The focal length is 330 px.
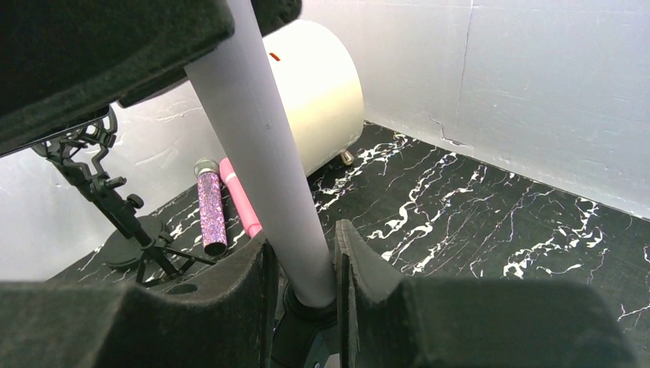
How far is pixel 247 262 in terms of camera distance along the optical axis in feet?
0.310

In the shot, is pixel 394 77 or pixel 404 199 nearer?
pixel 404 199

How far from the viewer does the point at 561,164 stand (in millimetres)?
494

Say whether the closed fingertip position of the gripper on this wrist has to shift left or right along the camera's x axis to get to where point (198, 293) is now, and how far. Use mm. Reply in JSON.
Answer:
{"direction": "left", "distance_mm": 18}

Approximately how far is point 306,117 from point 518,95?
1.038 ft

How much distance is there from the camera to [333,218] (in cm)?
54.4

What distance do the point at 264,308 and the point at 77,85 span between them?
83 mm

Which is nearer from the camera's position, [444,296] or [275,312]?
[444,296]

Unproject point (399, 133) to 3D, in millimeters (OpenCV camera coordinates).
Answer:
(151, -110, 679)

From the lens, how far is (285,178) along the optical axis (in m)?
0.090

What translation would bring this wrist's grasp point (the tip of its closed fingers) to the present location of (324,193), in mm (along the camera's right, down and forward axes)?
(6, -7, 440)

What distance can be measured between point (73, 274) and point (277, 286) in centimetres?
61.0

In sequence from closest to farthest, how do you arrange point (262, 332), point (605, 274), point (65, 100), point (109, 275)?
1. point (65, 100)
2. point (262, 332)
3. point (605, 274)
4. point (109, 275)

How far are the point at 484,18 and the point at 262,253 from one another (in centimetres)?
50.9

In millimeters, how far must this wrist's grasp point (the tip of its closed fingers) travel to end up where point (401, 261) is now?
339

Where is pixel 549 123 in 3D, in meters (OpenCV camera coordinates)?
(0.325, -0.093, 0.477)

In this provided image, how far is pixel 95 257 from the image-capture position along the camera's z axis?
0.589m

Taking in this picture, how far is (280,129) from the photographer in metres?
0.083

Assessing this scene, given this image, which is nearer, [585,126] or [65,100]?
[65,100]

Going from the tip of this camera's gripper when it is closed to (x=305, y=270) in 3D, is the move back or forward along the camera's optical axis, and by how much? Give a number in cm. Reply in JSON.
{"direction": "back", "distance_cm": 3.9}

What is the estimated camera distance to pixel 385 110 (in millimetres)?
709

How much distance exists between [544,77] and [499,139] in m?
0.122

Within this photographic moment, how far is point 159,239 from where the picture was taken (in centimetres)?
46.5

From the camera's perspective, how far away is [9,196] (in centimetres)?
51.3

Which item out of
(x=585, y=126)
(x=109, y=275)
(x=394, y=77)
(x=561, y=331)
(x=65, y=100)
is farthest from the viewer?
(x=394, y=77)

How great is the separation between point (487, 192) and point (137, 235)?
510 millimetres

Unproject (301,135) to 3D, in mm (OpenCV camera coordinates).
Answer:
(-34, -74, 474)
